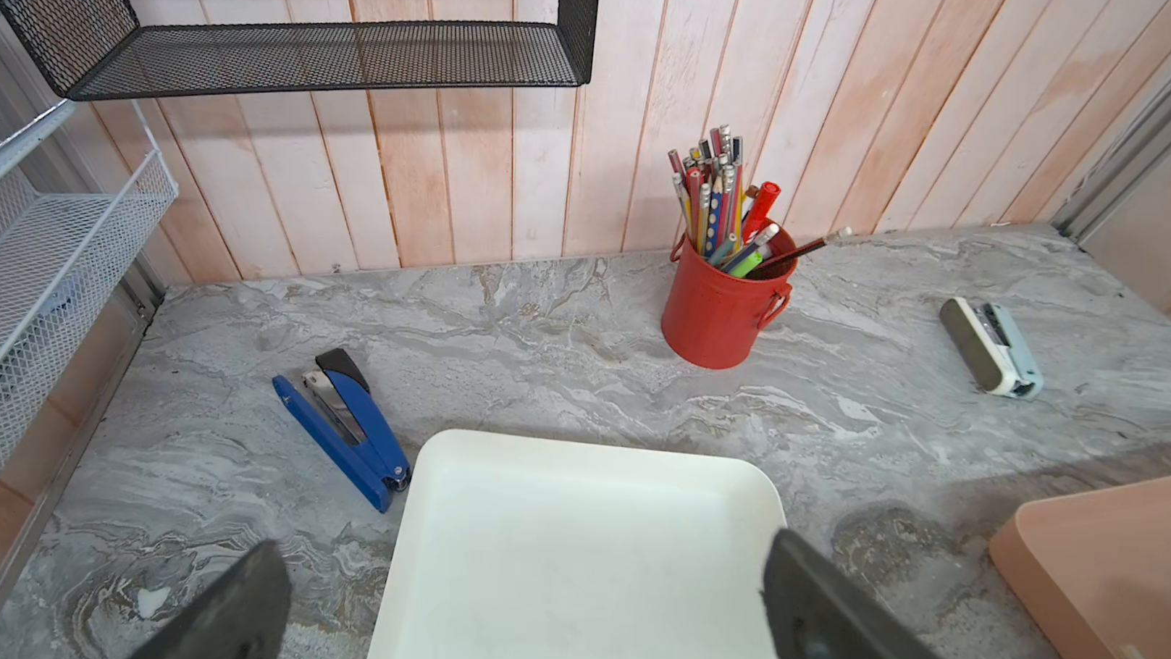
1. If you cut out the blue stapler seen at (352,432) and the small grey stapler seen at (984,332) and pasted them in a row keeping their left-to-right order, which would be leftmost, the blue stapler seen at (352,432) or the small grey stapler seen at (984,332)?
The blue stapler.
2. If the blue stapler seen at (352,432) and the small grey stapler seen at (984,332) were packed in a box in reverse order from how the photo shows them, which side would the small grey stapler seen at (984,332) be on, right or left?
Left.
